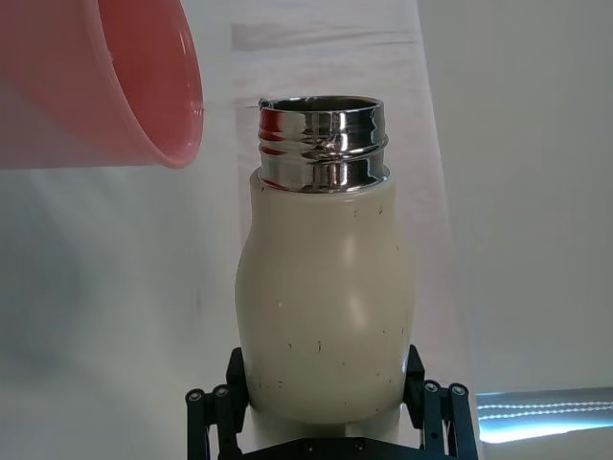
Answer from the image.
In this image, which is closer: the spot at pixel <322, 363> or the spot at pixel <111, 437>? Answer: the spot at pixel <322, 363>
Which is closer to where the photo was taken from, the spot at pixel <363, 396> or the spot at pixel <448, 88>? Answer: It's the spot at pixel <363, 396>.
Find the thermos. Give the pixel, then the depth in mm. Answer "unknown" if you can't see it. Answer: <326, 306>, 128 millimetres
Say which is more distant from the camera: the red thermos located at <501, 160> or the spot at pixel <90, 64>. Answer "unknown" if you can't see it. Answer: unknown
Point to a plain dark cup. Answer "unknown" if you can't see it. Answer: unknown
